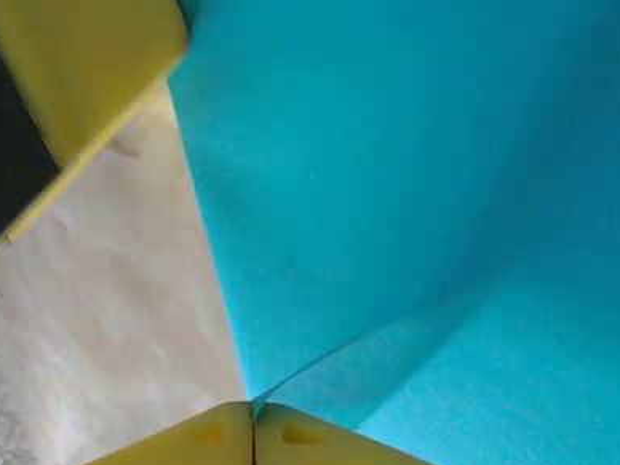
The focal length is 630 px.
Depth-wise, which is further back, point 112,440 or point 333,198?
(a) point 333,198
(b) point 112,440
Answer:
(b)
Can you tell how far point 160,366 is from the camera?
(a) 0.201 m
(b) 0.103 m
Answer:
(a)
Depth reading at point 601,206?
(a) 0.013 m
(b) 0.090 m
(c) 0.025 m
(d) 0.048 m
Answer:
(b)
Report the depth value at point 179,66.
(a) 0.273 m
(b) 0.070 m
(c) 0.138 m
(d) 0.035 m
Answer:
(c)
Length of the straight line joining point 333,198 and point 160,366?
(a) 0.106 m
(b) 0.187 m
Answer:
(a)
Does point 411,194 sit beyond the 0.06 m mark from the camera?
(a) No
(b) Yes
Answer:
(b)
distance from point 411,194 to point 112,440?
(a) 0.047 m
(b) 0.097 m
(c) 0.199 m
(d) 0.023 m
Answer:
(c)
